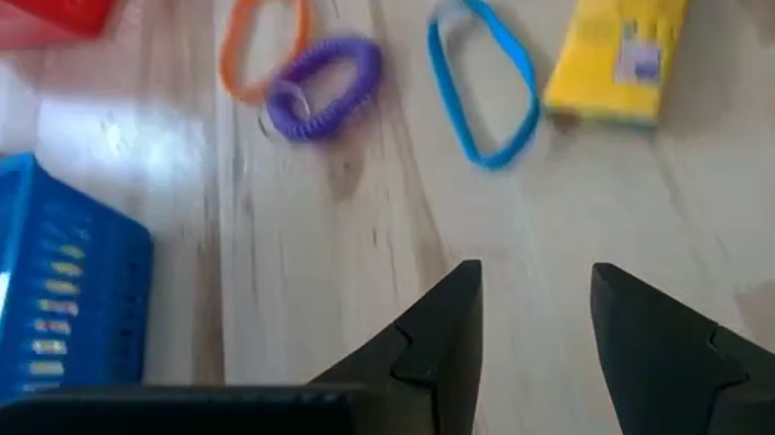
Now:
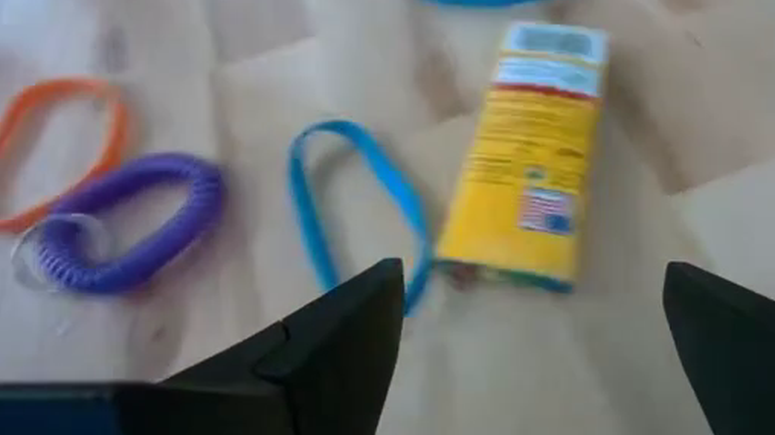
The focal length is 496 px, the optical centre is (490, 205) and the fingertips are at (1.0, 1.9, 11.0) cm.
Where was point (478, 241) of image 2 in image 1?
[578, 89]
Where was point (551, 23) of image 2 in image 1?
out of view
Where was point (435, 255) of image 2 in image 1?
[541, 102]
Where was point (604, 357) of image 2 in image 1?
[682, 184]
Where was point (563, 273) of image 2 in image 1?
[648, 116]
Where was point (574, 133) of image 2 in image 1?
out of view
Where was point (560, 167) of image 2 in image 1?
[655, 20]
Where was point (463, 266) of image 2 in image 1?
[563, 113]
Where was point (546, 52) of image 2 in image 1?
out of view
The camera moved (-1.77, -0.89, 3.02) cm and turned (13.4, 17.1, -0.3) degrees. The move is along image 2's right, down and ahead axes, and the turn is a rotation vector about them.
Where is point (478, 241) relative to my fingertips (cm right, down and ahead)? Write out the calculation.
Same point in image 1: (578, 89)
Lens distortion: small
With the camera's turn undone = (578, 89) rotated by (-13.4, -17.1, 0.3) degrees = (428, 208)
Parallax in x = 428 - 478 = -50 px
Pixels from centre = 428 - 490 = -62 px
Depth = (focal length × move right - pixels from centre × move ahead) / parallax = (496 × (-1.77) - (-62) × 3.02) / (-50) = (-877.92 - (-187.24)) / (-50) = -690.68 / (-50) = 13.8 cm
Right of the camera = (x - centre x) × depth / focal length = (478 - 490) × 13.8 / 496 = -0.3 cm
Down from the camera = (y - centre y) × depth / focal length = (241 - 205) × 13.8 / 496 = 1.0 cm
Offset = (right, down, depth) - fingertips = (-0.3, 1.0, 13.8) - (1.0, 1.9, 11.0) = (-1.3, -0.9, 2.8) cm
If I closed now, would that point be between the fingertips? no
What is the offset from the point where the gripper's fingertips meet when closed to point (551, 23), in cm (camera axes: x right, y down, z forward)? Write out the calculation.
Same point in image 1: out of view, so can't triangulate
Depth by eye ≈ 19.3 cm
Right of the camera = (x - centre x) × depth / focal length = (551 - 490) × 19.3 / 496 = 2.4 cm
Down from the camera = (y - centre y) × depth / focal length = (23 - 205) × 19.3 / 496 = -7.1 cm
Offset = (right, down, depth) - fingertips = (2.4, -7.1, 19.3) - (1.0, 1.9, 11.0) = (1.4, -9.0, 8.3) cm
If I closed now, would that point be between the fingertips? no
